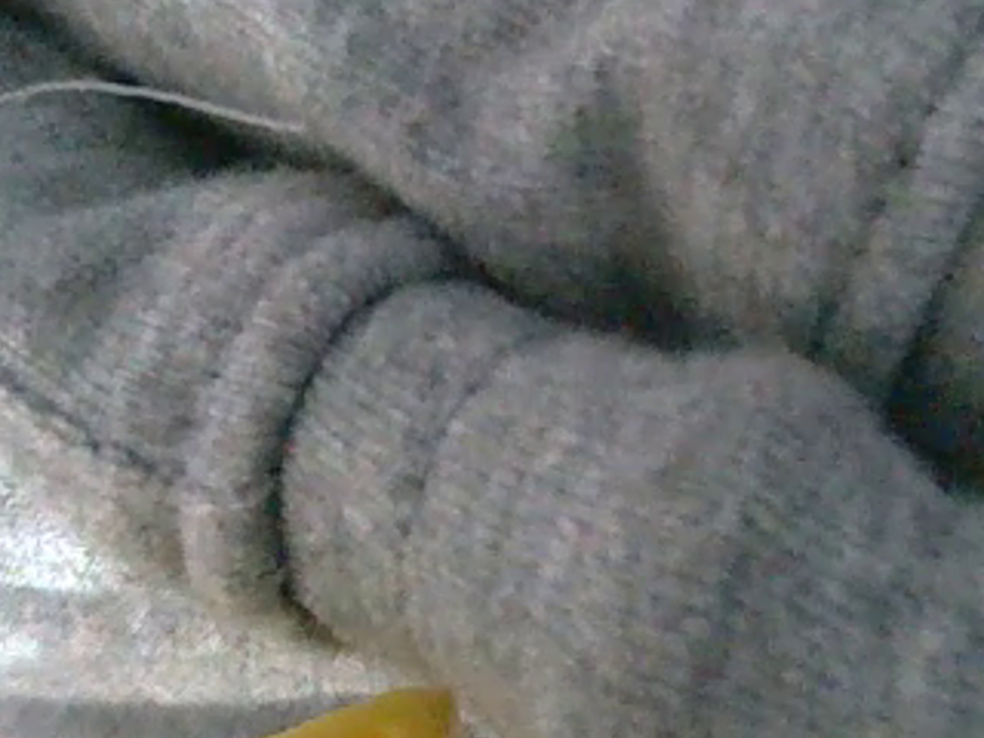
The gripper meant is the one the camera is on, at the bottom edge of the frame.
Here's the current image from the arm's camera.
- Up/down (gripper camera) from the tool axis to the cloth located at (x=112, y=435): Up.
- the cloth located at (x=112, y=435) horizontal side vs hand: Left.
